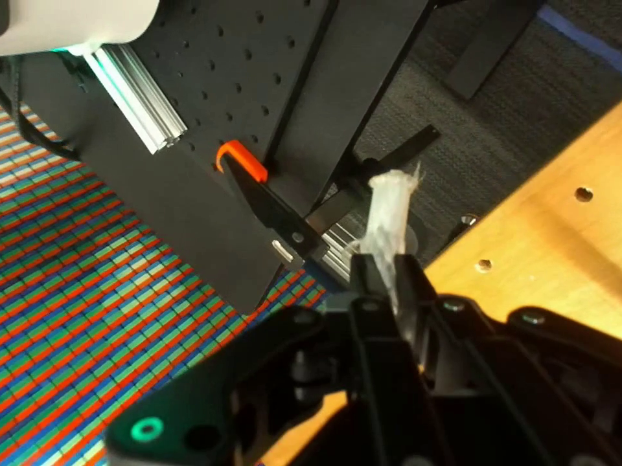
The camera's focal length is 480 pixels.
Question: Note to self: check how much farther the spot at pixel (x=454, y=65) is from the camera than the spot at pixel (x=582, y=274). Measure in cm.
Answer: 74

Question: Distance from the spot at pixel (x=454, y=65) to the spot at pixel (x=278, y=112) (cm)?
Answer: 84

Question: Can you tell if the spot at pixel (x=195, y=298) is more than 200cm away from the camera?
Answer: No.

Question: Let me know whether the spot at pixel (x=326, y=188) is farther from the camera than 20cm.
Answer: Yes.

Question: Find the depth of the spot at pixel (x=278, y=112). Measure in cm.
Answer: 31

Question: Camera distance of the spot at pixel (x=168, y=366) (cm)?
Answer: 106

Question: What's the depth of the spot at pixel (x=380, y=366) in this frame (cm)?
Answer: 9

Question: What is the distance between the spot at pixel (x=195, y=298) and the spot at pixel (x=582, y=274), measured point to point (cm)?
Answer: 101

